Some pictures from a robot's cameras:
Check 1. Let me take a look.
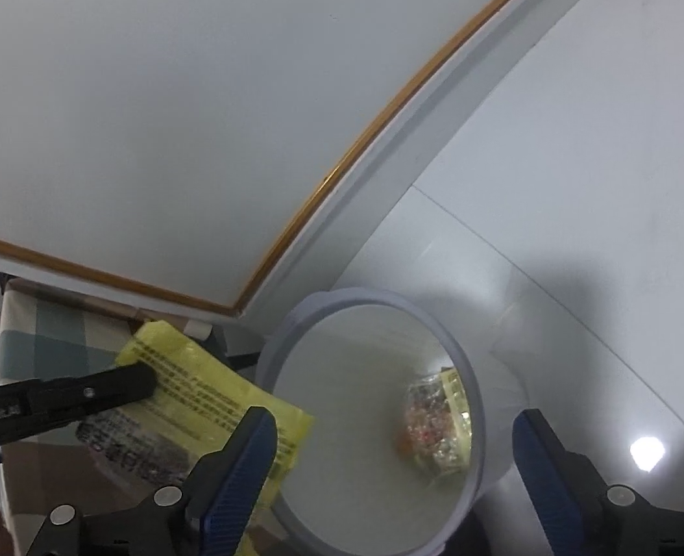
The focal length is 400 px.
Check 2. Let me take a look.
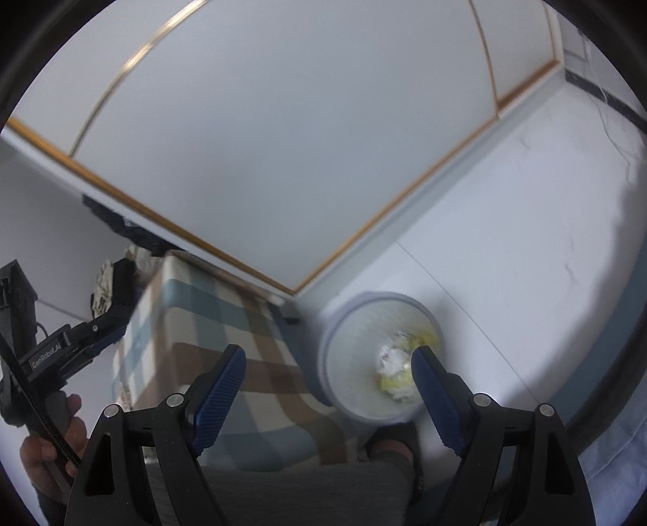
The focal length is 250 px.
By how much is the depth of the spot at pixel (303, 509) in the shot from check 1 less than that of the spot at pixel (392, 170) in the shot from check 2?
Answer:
19.5 cm
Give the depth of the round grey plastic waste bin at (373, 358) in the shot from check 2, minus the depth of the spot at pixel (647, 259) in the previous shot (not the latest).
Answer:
18.4 cm
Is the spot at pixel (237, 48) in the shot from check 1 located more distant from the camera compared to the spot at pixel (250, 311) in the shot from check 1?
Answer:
nope
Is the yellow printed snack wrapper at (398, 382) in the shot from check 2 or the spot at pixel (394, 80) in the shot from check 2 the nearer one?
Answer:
the spot at pixel (394, 80) in the shot from check 2
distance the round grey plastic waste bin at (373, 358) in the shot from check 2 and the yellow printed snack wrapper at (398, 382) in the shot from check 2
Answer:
around 8.1 cm
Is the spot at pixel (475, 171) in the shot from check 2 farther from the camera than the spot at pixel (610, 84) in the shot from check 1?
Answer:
yep
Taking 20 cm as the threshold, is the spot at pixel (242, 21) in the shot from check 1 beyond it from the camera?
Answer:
yep
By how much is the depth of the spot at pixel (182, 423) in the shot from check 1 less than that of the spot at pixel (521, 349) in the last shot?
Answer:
22.1 cm
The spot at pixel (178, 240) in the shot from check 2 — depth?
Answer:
around 35.6 cm
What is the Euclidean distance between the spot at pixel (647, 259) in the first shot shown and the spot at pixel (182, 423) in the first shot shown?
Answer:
around 45.8 cm
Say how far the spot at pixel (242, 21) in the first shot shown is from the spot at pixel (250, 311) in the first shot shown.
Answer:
around 37.0 cm
